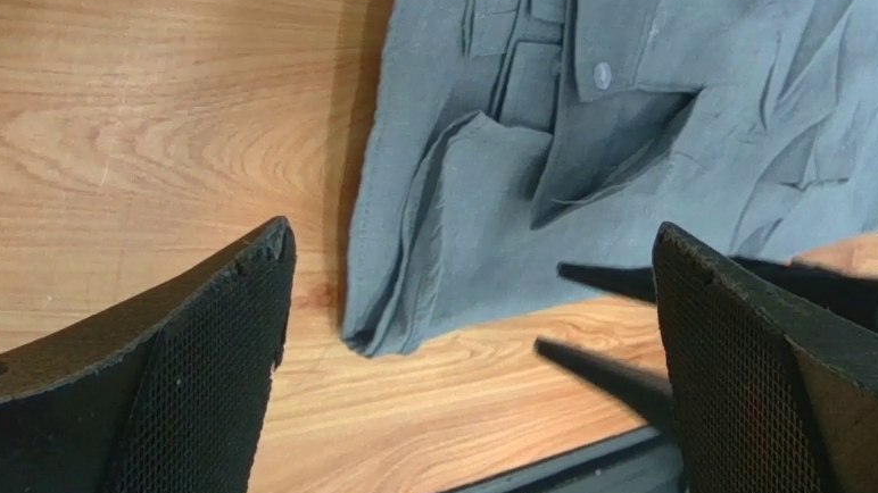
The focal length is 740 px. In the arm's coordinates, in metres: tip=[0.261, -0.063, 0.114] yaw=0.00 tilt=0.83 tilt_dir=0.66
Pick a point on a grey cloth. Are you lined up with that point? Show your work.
Grey cloth: pixel (689, 16)
Where the gripper would land if lowered vertically: (239, 97)
Offset right in the picture ≈ 0.218 m
Offset up in the picture ≈ -0.005 m (measured parallel to the ground, though from here the point appears above the landing spot)
Picture right, in the arm's axes = (cos(yaw), sin(yaw)) = (cos(0.00), sin(0.00)) = (1.000, 0.000)
Picture up, in the arm's axes = (-sin(yaw), cos(yaw)) = (0.000, 1.000)
Move = offset right × picture right + offset up × picture up = 0.218 × (1.000, 0.000) + (-0.005) × (0.000, 1.000) = (0.218, -0.005) m
Goal = tip + move = (0.261, -0.063) + (0.218, -0.005) = (0.479, -0.068) m
Length of the move = √(0.218² + (-0.005)²) = 0.218 m
Lined up (within 0.02 m)? 0.218 ≥ 0.02, so no
